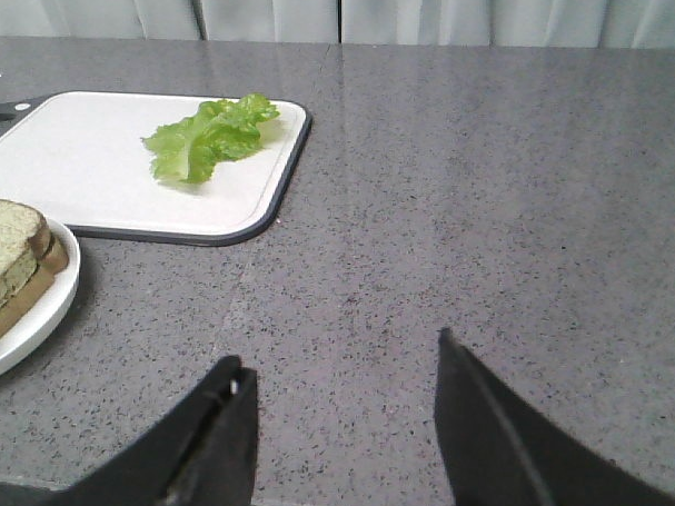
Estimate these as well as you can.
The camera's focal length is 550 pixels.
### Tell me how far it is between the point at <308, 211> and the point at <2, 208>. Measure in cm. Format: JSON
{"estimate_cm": 22.9}

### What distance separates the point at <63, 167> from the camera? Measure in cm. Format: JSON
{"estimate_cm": 51.3}

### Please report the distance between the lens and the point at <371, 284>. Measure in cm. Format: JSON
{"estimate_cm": 39.5}

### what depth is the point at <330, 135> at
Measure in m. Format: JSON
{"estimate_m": 0.560}

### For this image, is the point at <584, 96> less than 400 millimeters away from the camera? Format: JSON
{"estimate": false}

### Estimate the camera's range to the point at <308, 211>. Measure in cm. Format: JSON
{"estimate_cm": 46.2}

